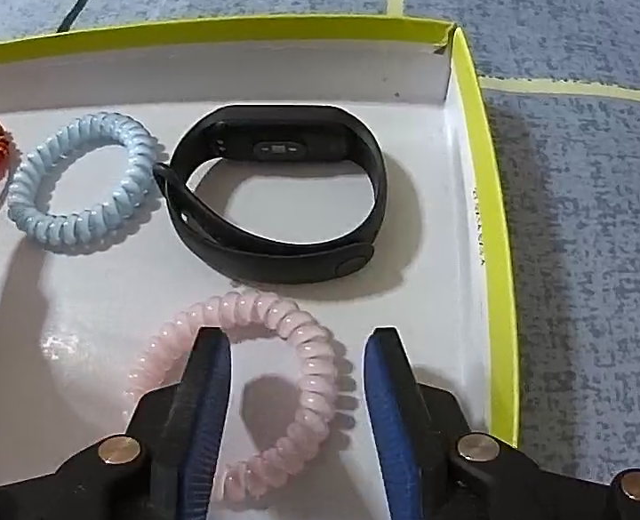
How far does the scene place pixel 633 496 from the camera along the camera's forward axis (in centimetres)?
6.7

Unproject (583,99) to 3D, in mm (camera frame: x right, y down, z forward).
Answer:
(96, -56, 176)

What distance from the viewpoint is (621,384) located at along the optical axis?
0.415 ft

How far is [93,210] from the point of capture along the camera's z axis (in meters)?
0.15

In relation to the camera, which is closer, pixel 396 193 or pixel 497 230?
pixel 497 230

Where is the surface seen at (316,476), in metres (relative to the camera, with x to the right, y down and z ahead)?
(-0.001, 0.051, 0.122)

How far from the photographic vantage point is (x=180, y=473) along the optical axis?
76mm

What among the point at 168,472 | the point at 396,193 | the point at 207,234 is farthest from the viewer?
the point at 396,193

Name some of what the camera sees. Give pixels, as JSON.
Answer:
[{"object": "pink coil band", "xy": [247, 395]}]

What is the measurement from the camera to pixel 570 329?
0.14 m

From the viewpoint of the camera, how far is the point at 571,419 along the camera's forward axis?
124mm

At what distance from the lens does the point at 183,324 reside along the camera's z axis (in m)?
0.14

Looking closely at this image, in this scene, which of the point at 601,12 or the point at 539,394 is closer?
the point at 539,394

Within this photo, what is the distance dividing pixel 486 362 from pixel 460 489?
0.04m

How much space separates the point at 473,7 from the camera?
0.20 metres

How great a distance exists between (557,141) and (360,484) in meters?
0.12

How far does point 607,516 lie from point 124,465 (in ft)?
0.24

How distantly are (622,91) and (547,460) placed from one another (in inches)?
5.43
